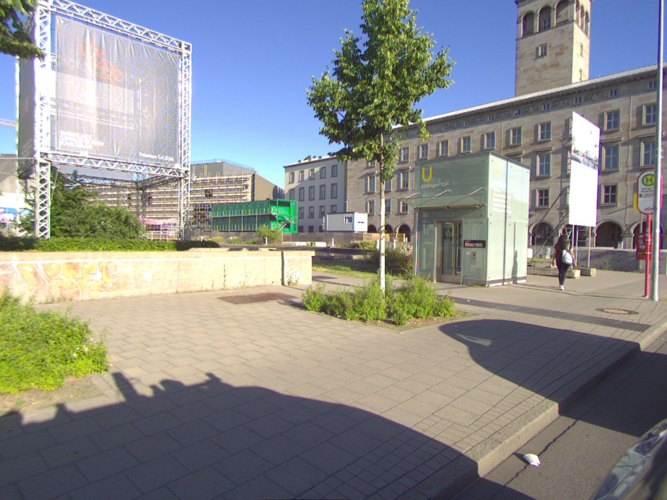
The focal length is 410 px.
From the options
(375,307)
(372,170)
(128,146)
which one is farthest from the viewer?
(372,170)

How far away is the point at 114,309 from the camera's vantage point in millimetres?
6927

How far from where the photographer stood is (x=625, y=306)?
9.85 m

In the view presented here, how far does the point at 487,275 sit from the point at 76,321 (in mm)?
11661

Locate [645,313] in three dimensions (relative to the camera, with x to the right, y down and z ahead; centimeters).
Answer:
(644, 125, 900)

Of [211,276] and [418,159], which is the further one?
[418,159]

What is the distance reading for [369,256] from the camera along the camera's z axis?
1996cm

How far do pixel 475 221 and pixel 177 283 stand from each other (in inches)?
378

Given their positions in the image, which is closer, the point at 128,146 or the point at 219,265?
the point at 219,265

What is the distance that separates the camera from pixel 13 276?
7076 mm

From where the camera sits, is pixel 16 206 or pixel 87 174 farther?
pixel 87 174

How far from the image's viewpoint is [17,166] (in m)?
15.8

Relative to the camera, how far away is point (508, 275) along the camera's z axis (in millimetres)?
14639

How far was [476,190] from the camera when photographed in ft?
45.3

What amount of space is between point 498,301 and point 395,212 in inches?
2440

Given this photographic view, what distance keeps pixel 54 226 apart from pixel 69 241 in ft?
8.91

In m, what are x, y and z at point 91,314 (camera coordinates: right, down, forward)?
(-3.98, 1.02, 6.58)

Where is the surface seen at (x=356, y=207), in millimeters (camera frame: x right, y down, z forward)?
(4237, -7610, 77239)

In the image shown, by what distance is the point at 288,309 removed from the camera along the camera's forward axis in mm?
7713

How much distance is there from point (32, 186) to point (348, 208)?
66.1 meters

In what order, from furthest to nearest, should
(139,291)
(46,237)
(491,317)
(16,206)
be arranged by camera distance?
(16,206)
(46,237)
(139,291)
(491,317)

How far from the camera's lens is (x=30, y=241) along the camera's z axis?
11619mm

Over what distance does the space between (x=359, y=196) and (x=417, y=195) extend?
6170cm
